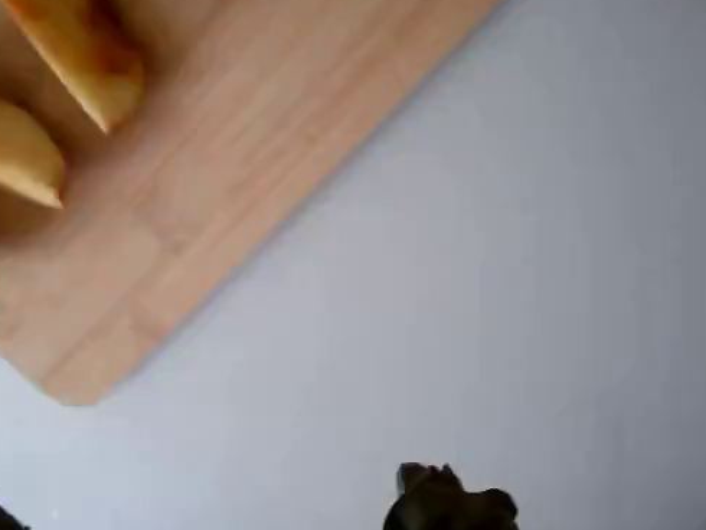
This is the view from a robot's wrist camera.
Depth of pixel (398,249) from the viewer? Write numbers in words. two hundred three millimetres
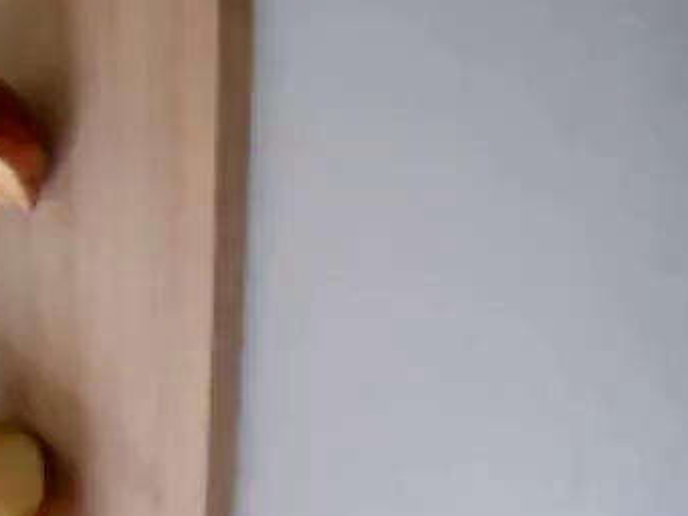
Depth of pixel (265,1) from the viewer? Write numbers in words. one hundred fifty-six millimetres
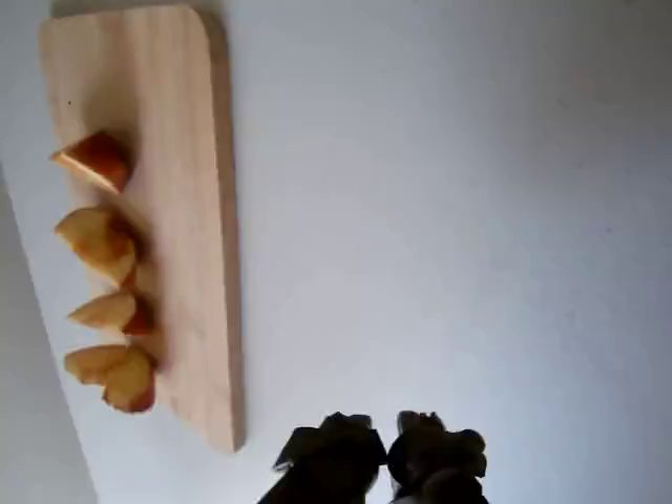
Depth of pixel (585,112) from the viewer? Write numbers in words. eighty-nine millimetres
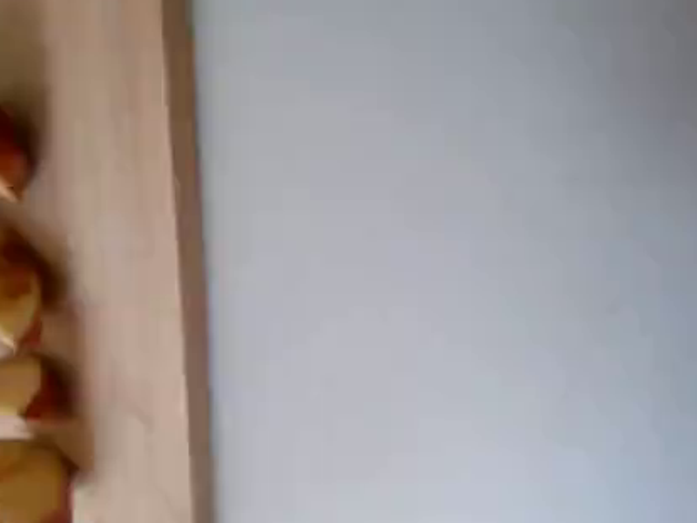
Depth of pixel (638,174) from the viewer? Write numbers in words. one hundred ten millimetres
